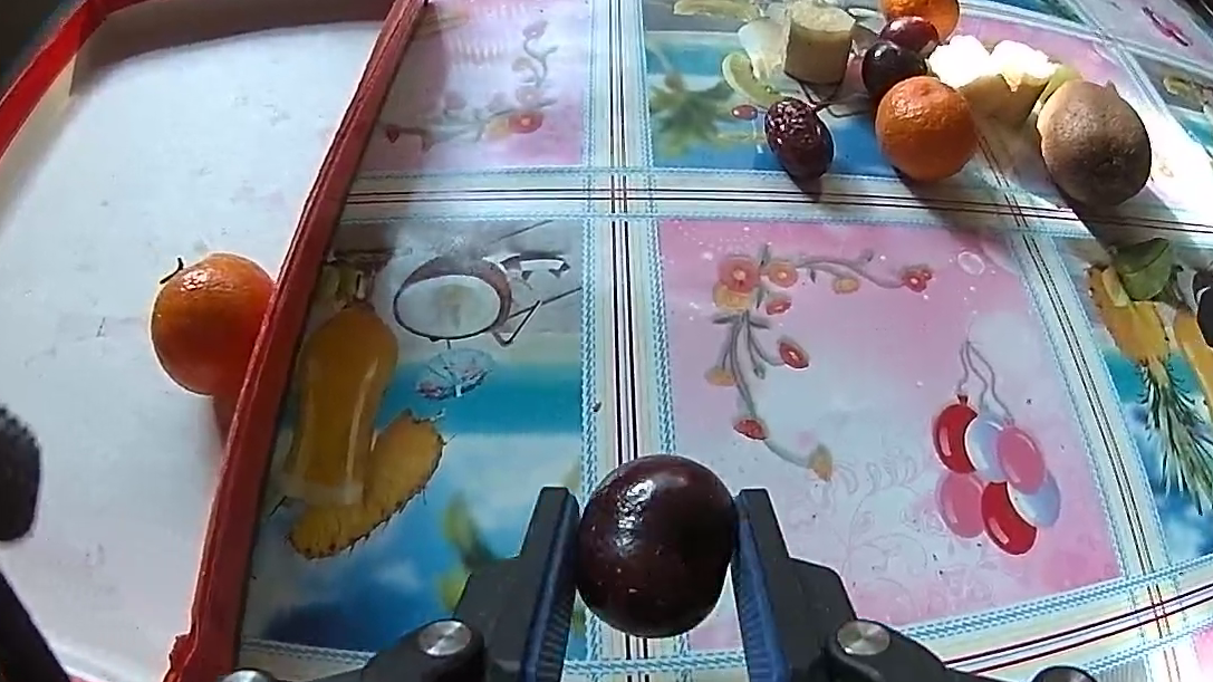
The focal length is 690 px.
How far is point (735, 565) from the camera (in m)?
0.112
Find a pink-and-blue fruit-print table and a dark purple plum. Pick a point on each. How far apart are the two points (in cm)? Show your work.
Pink-and-blue fruit-print table: at (886, 358), depth ≈ 18.6 cm
Dark purple plum: at (657, 545), depth ≈ 10.5 cm
Gap across the image ≈ 7.0 cm
Depth gap = 18.6 − 10.5 = 8.1 cm
Total distance = √(gap across the image² + depth gap²) = √(7.0² + 8.1²) = 10.7 cm
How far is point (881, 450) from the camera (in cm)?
17.1
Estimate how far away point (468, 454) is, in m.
0.162
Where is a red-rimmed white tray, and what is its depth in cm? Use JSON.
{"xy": [328, 157], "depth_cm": 17.1}
